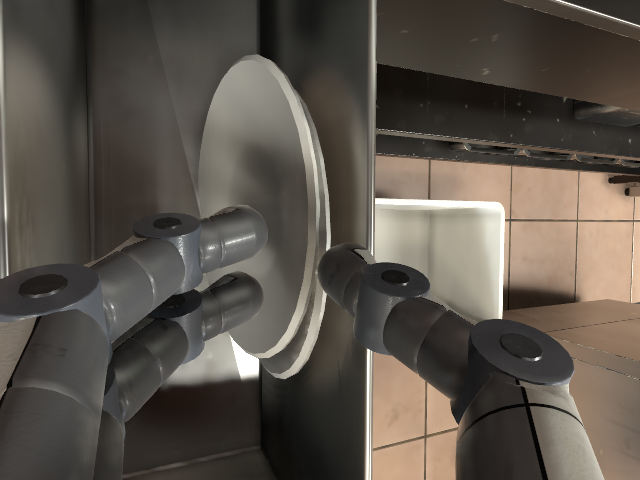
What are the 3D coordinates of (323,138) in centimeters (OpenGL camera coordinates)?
(0.2, 4.4, -17.4)

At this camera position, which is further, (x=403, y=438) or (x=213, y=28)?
(x=403, y=438)

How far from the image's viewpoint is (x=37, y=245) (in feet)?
0.408

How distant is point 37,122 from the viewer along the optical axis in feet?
0.415

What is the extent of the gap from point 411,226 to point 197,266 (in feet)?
3.654

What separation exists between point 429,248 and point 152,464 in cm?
104.7

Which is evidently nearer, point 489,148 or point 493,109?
point 493,109

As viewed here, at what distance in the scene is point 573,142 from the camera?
785mm

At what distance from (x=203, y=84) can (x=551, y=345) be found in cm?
24.2

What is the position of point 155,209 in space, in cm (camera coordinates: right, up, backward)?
(-10.1, 1.9, -24.6)

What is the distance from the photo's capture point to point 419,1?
22.7 cm

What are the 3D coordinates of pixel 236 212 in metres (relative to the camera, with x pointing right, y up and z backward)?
(-0.023, 0.008, -0.112)

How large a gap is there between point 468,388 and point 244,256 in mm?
66

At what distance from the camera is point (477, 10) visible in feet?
0.776

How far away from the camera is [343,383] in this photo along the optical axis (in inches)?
6.27

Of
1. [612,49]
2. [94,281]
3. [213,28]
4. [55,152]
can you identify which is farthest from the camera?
[612,49]

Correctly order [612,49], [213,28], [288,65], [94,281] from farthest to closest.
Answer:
[612,49] > [213,28] > [288,65] > [94,281]

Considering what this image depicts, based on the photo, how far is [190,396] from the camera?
25.9cm

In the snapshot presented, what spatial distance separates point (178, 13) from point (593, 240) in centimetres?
168.2

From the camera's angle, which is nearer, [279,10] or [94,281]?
[94,281]

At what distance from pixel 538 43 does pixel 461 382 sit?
284 mm

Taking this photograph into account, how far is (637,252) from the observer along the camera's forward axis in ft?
5.286

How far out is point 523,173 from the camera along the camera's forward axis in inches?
53.01
